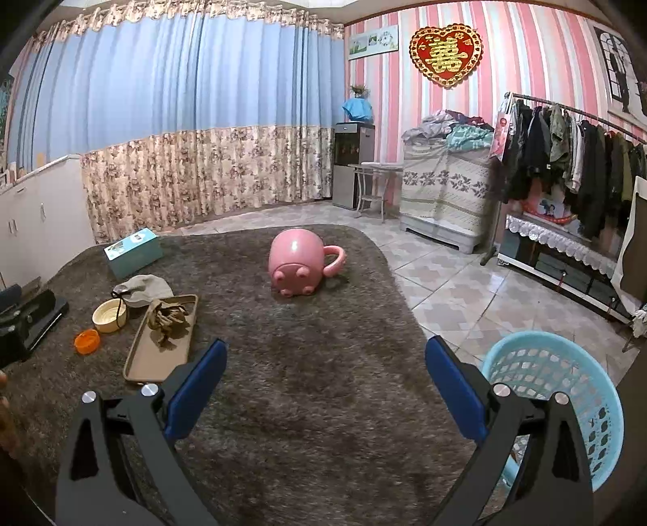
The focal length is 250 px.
What's the z-distance of the teal box at (x=133, y=253) from the camera in mm? A rough figure will do.
355 mm
Looking at this photo, what's the depth of the pink mug at (x=301, y=265) in mm? A rough figure will do.
306 mm
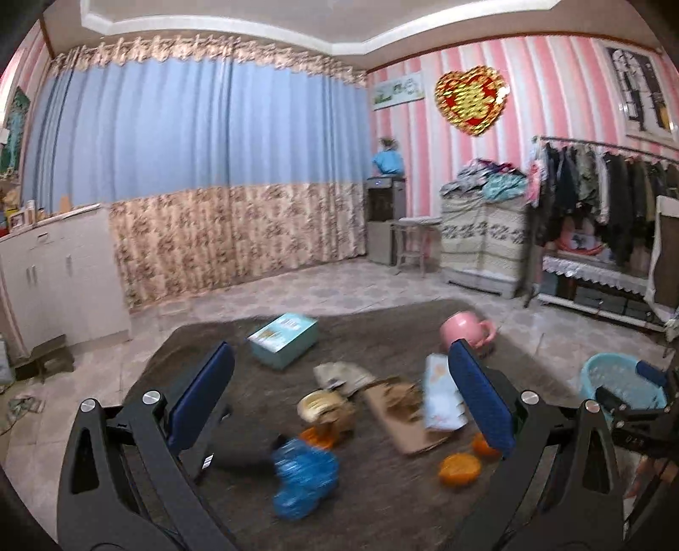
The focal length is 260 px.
What's the z-distance of the white-blue wrapper at (x=441, y=394) from the camera in mm? A rough figure will do.
335 mm
Looking at this photo, what's the depth of the teal box at (x=284, y=339) in mm? A rough figure will do.
440 mm
